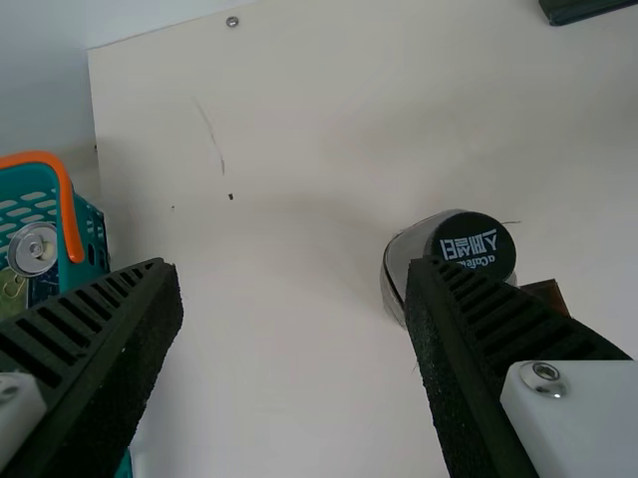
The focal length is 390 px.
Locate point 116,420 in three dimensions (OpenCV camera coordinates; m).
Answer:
(-0.042, 0.039, 0.079)

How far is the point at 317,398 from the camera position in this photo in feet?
1.05

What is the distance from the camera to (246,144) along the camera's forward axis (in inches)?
15.27

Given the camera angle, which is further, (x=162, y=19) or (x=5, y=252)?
(x=5, y=252)

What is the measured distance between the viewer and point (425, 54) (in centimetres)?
39.5

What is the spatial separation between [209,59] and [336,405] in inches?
14.58

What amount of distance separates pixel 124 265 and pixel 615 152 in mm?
466

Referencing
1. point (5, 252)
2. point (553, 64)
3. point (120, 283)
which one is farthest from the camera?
point (5, 252)

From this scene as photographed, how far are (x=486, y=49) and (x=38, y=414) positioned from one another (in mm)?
447

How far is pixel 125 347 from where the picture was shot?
0.272 ft

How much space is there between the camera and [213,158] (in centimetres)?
38.7

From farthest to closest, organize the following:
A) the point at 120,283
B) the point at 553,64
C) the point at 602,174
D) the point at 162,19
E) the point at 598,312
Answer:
the point at 162,19, the point at 553,64, the point at 602,174, the point at 598,312, the point at 120,283

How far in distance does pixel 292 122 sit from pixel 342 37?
112 mm

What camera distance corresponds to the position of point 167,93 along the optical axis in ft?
1.36

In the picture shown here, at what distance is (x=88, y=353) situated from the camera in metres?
0.08

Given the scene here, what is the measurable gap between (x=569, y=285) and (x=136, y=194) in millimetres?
406

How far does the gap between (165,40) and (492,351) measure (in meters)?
0.47

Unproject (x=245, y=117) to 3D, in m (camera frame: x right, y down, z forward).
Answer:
(-0.075, -0.119, 0.397)

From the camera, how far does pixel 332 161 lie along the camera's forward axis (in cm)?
37.4

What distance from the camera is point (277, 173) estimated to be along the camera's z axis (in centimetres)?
37.6

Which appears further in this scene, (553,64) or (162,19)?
(162,19)

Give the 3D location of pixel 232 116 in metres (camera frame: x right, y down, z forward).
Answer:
(-0.089, -0.120, 0.398)
